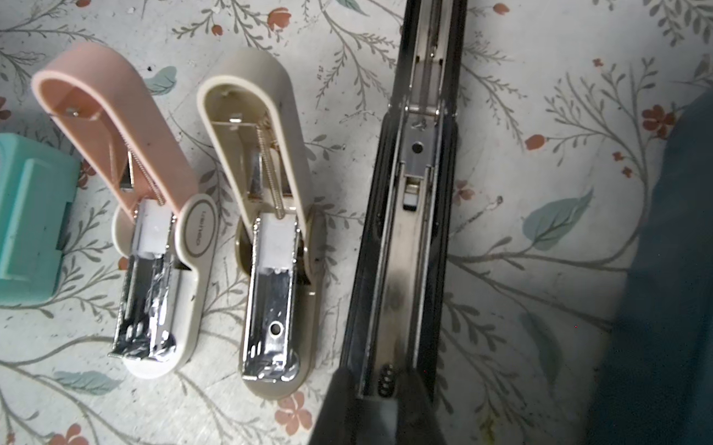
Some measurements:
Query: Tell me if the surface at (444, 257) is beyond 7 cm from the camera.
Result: yes
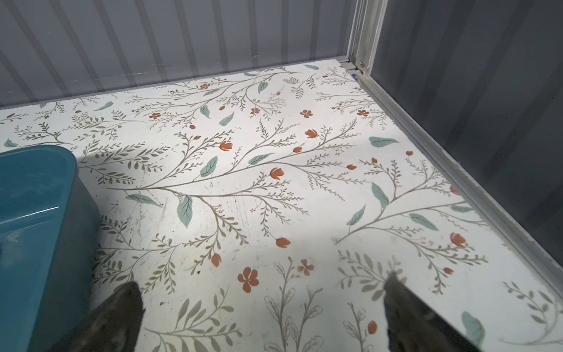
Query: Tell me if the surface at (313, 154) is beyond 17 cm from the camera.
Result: yes
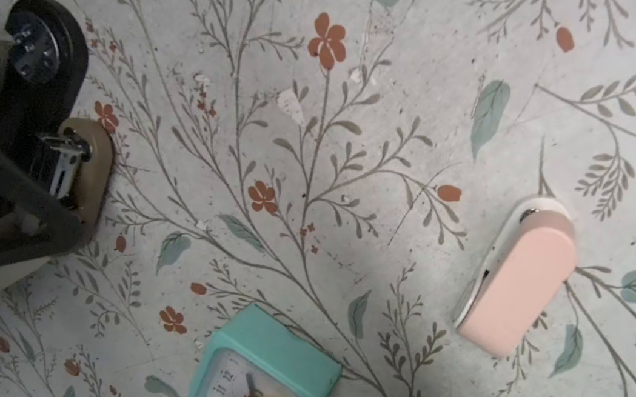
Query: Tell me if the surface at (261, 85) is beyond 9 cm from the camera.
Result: yes
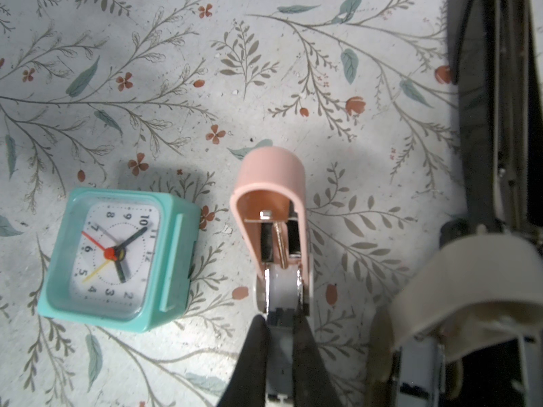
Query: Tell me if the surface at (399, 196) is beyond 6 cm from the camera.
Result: yes
